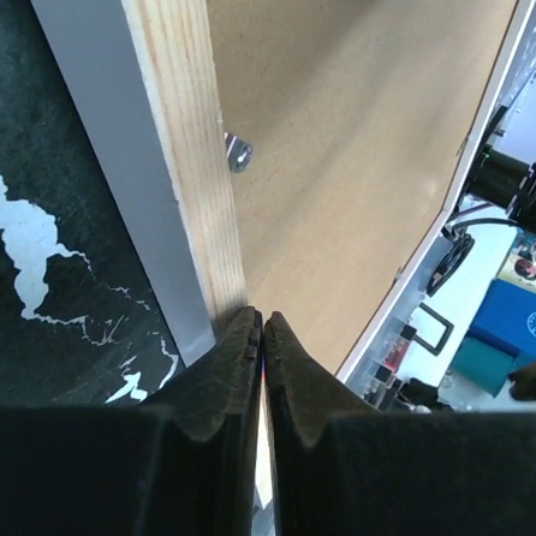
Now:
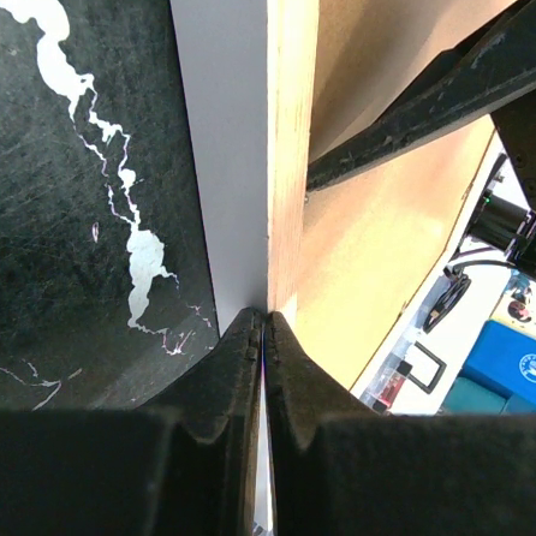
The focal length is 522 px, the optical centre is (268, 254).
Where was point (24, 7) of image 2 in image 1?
out of view
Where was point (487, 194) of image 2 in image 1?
[486, 149]
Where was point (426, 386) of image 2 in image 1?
[433, 348]
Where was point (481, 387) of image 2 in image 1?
[489, 346]
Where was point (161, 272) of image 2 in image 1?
[59, 250]
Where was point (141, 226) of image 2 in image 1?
[10, 195]
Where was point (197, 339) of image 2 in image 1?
[133, 325]
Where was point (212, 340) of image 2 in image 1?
[155, 325]
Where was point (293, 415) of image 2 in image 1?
on the gripper
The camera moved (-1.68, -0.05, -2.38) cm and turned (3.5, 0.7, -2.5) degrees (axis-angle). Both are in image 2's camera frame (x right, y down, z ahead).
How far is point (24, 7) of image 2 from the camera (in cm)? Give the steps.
Match in image 1: out of view, so can't triangulate
Depth by eye: about 6.6 cm
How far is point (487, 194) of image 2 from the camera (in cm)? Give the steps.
Match in image 1: (486, 149)
Lens distortion: small
Corrected for the turn = (486, 149) rotated by (-3.5, -0.7, 2.5) degrees = (480, 192)
Shift in x = 480 - 487 = -7 px, too small to triangulate
Depth by eye: about 66.8 cm
